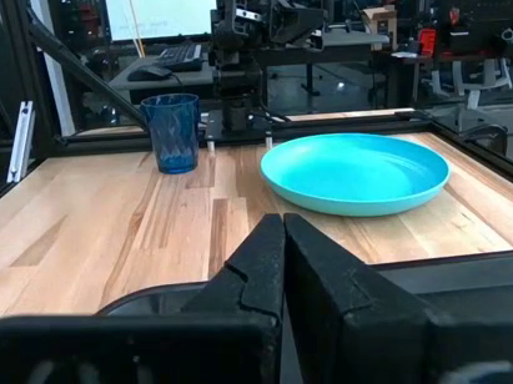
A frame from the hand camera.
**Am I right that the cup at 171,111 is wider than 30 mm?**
Yes.

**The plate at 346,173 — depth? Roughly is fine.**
609 mm.

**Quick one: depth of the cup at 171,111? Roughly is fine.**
613 mm.

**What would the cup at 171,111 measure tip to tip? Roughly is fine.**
130 mm.

